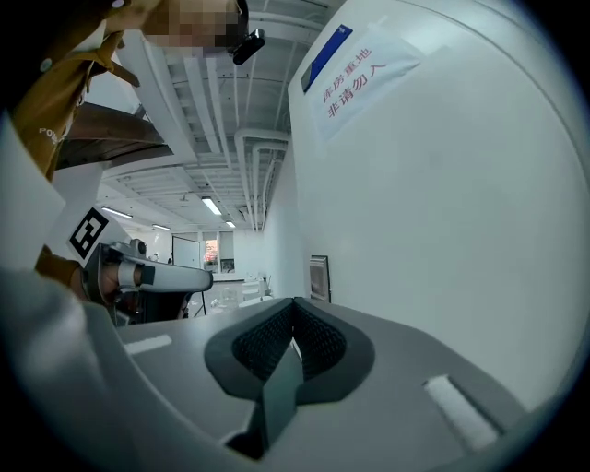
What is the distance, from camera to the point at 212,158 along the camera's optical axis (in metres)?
1.511

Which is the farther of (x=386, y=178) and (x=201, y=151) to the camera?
(x=201, y=151)

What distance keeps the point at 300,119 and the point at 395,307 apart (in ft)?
2.083

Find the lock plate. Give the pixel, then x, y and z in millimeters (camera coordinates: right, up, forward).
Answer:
[320,276], at (65, -115, 358)

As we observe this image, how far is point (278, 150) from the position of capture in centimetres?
142.8

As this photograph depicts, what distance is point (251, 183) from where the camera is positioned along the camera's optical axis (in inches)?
83.22

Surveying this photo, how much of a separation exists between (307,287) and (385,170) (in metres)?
0.372

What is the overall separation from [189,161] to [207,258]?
3.601 m

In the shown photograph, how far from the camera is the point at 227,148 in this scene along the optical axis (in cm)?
129.2

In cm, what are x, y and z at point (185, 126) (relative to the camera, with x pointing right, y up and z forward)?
(-114.5, 110.3, 101.6)

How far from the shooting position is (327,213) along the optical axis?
1.114 feet

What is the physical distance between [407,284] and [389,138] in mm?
229

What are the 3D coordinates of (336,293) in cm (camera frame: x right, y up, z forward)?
(9.6, -14.6, 31.2)

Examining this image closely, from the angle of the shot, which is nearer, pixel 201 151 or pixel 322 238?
pixel 322 238

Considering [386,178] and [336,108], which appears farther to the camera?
[336,108]

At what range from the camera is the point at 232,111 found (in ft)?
3.382

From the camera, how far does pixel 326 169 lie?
0.334 meters

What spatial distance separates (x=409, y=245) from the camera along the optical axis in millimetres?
165
